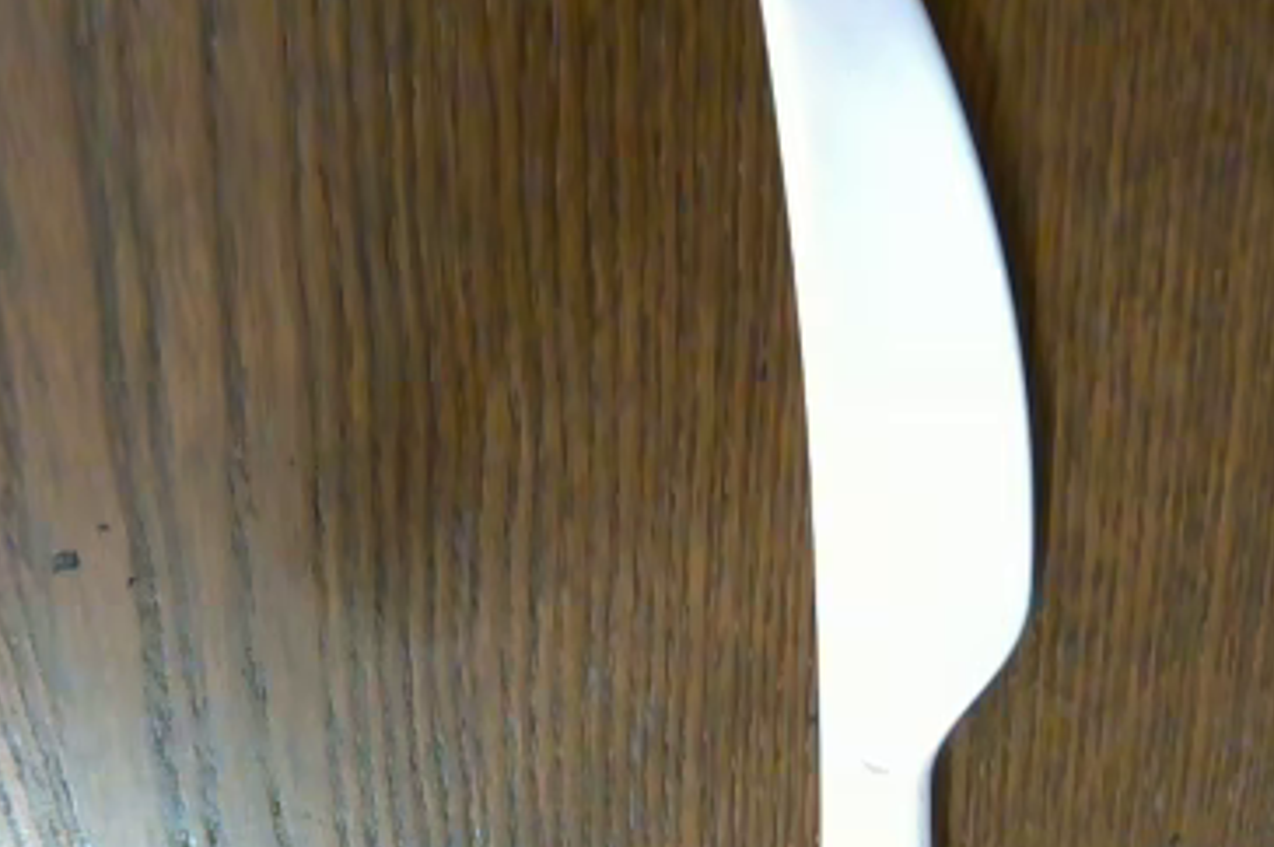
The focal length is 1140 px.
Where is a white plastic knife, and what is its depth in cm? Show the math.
Position in the image: (918, 411)
Edge pixels: (817, 563), (1031, 556)
Size in the image = √((1031 − 817)² + (563 − 556)²) = 214 px
Physical size ≈ 2.3 cm
Distance = focal length × physical size / size in the image = 1140 × 2.3 / 214 = 12.3 cm
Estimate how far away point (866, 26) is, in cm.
10.1
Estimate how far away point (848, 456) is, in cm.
11.4
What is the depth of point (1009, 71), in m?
0.104
